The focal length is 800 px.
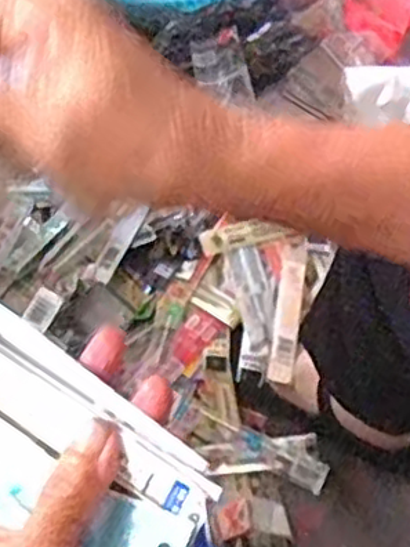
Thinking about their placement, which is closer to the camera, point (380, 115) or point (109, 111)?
point (109, 111)

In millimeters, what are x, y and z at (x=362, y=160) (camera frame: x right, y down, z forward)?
(56, -40, 280)

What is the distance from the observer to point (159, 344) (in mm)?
795

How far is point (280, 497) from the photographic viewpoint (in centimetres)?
73.5

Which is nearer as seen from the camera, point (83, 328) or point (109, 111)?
point (109, 111)

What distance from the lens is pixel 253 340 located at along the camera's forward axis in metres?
0.77

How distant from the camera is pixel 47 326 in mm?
805

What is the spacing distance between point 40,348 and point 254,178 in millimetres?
110

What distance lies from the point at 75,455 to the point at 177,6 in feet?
2.37

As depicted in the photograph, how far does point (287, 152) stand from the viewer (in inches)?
10.80

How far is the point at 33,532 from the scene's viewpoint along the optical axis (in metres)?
0.27

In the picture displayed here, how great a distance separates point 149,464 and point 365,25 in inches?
29.04

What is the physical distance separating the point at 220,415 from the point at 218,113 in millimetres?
511

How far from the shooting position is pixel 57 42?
0.826 ft

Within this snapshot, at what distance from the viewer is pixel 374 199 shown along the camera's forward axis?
29.0 cm

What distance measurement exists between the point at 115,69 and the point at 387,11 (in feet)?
2.62

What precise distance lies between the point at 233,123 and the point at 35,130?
6.7 centimetres

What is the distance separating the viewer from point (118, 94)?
9.84 inches

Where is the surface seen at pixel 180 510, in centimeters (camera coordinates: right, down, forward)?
(-0.8, 8.1, 28.6)

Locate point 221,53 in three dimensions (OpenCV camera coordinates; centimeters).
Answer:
(1.8, -25.0, 89.4)

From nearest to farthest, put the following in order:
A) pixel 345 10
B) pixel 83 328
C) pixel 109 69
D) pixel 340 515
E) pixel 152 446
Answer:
pixel 109 69, pixel 152 446, pixel 340 515, pixel 83 328, pixel 345 10

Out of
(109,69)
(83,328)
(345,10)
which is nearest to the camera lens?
(109,69)
